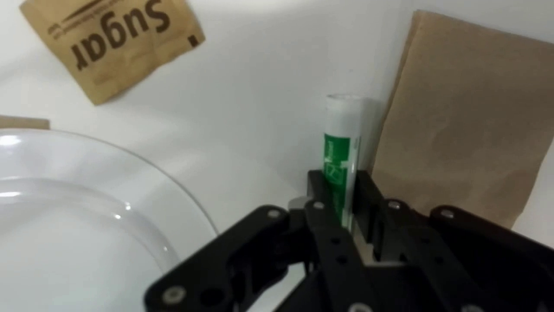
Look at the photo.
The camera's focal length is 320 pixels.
Prompt: Depth estimate for the green marker seen at 337,160, please.
A: 26 centimetres
B: 15 centimetres
Response: B

Prompt: Is the crinkled sugar packet seen at 117,47 set back farther from the camera than the brown paper napkin seen at 467,116?
A: No
B: Yes
Response: A

Prompt: Which is further off, the surface at 242,34 or the surface at 209,190?
A: the surface at 209,190
B: the surface at 242,34
Response: A

Prompt: What's the depth of the glossy round plate seen at 169,208 in this frame?
A: 17 centimetres
B: 8 centimetres
Response: A

Prompt: Depth reading at the surface at 304,194?
A: 9 centimetres
B: 37 centimetres
C: 75 centimetres
D: 18 centimetres
Response: D

